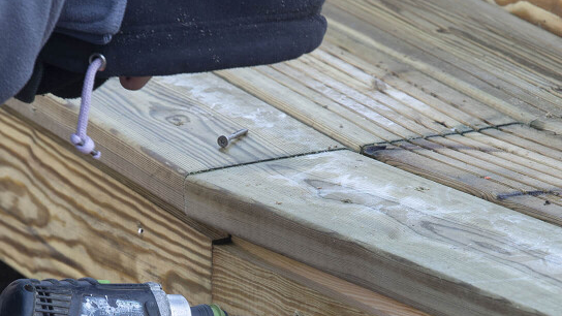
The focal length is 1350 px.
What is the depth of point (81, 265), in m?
1.280
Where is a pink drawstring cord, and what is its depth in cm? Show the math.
Pixel: (85, 107)
Opposite edges: (82, 152), (95, 53)
Span in pixels = √((95 - 82)² + (152 - 53)²) = 100 px
Real span ≈ 6.7 cm
Depth = focal length × real span / span in pixels = 1350 × 6.7 / 100 = 90.5 cm
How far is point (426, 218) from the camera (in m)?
0.967
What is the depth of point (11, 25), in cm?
79.7
